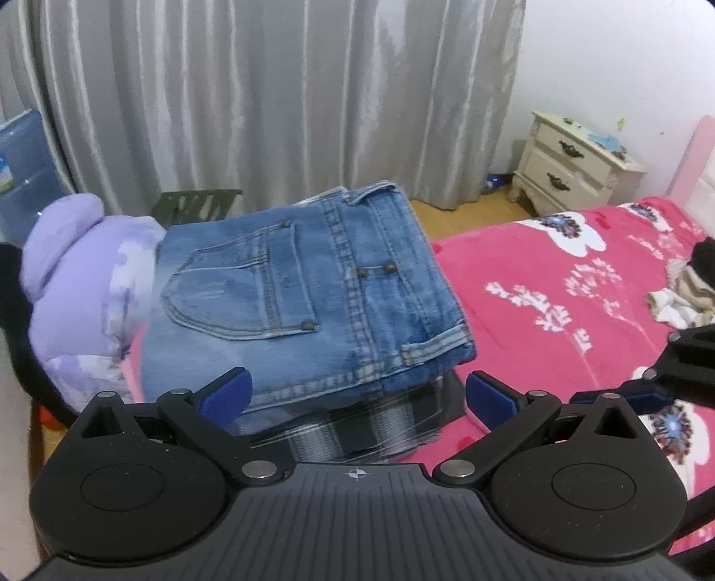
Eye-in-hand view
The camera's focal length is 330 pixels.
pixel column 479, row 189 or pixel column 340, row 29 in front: pixel column 340, row 29
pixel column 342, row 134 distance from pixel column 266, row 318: 125.0 cm
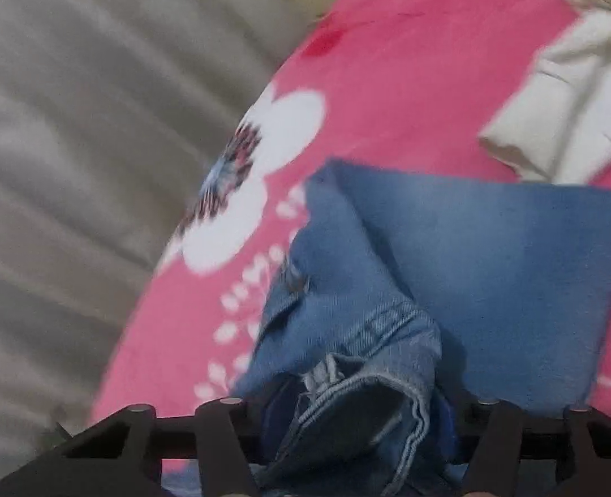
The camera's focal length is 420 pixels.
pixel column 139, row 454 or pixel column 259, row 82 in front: pixel column 139, row 454
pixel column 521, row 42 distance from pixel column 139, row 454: 29.1 cm
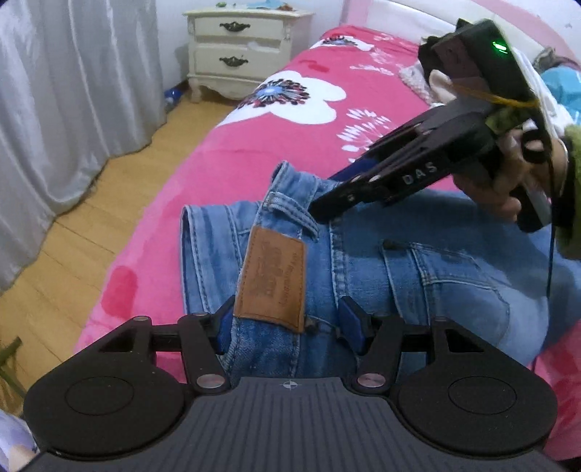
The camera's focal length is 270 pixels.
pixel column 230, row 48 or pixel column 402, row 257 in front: pixel column 402, row 257
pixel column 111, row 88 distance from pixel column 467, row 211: 116.7 cm
